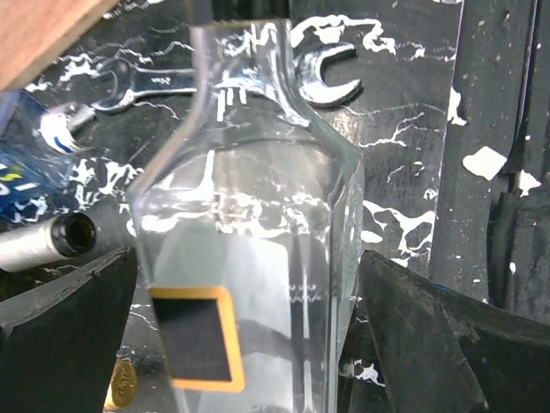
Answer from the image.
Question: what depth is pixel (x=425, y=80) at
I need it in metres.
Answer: Pixel (x=425, y=80) is at a depth of 0.240 metres.

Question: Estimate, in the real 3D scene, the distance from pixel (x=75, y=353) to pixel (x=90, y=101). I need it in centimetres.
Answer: Measured point to point, pixel (x=75, y=353) and pixel (x=90, y=101) are 29.0 centimetres apart.

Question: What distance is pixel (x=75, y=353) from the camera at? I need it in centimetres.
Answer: Pixel (x=75, y=353) is at a depth of 9.5 centimetres.

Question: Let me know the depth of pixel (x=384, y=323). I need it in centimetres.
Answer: The estimated depth of pixel (x=384, y=323) from the camera is 12.1 centimetres.

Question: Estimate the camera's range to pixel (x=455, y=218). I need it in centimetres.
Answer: The camera is separated from pixel (x=455, y=218) by 22.5 centimetres.

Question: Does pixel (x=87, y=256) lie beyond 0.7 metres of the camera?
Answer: No

